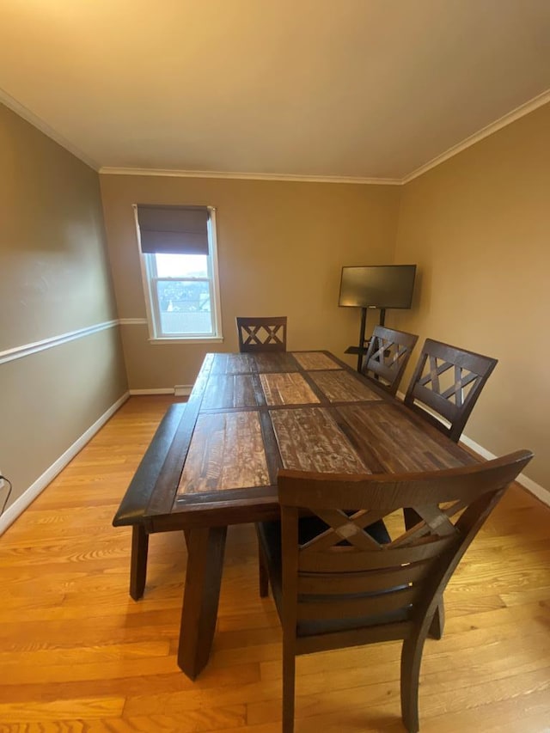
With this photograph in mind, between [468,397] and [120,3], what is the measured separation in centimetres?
215

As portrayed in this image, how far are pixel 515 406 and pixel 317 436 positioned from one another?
180 centimetres

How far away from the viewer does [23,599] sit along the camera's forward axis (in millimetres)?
1247

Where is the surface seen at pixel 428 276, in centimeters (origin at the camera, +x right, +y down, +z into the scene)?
(150, -88, 281)

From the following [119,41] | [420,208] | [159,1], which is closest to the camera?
[159,1]

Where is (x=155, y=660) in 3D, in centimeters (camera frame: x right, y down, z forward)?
(-43, 106, 104)

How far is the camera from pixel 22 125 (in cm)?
183

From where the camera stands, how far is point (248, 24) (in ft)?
4.17

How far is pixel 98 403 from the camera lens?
2.70 metres

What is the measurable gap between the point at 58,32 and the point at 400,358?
2.29 m

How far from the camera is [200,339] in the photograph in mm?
3357

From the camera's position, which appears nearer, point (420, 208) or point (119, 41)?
point (119, 41)

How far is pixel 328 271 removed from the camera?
10.9 ft

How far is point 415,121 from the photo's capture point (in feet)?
6.64

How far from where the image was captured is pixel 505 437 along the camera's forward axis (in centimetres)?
210

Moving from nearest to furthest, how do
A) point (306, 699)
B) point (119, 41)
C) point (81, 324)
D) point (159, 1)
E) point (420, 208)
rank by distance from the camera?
1. point (306, 699)
2. point (159, 1)
3. point (119, 41)
4. point (81, 324)
5. point (420, 208)

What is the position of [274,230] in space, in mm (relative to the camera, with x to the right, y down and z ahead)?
(-5, -1487, 3152)

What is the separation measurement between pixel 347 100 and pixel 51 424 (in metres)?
2.89

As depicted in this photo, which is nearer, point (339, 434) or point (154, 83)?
point (339, 434)

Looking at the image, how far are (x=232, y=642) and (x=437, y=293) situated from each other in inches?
114

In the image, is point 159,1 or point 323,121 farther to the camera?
point 323,121

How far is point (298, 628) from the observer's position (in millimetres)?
763

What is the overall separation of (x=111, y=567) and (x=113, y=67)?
8.38ft
